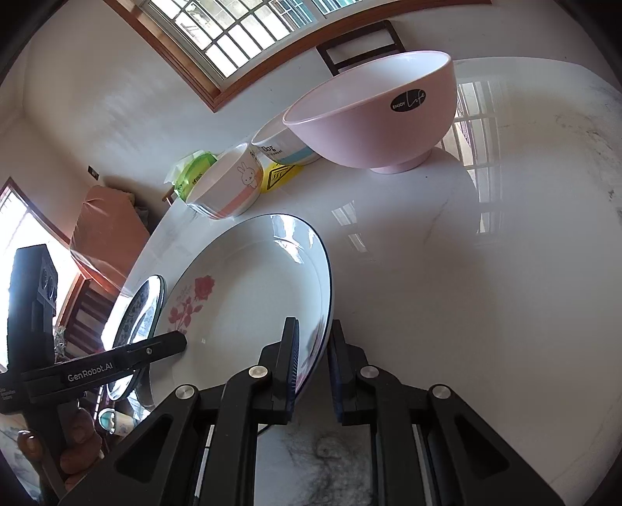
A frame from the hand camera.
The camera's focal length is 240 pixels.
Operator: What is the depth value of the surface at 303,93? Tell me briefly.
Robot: Maybe 931 mm.
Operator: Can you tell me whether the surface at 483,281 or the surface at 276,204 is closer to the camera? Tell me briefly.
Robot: Looks like the surface at 483,281.
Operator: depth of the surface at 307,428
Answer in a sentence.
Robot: I'd say 109 mm.
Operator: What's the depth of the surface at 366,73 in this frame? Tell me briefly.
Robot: Roughly 181 mm from the viewpoint.
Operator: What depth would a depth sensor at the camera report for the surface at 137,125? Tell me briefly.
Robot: 1171 mm from the camera.
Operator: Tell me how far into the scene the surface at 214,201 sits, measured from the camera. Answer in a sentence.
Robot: Its depth is about 254 mm.
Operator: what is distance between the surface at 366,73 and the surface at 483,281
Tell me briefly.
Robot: roughly 221 mm
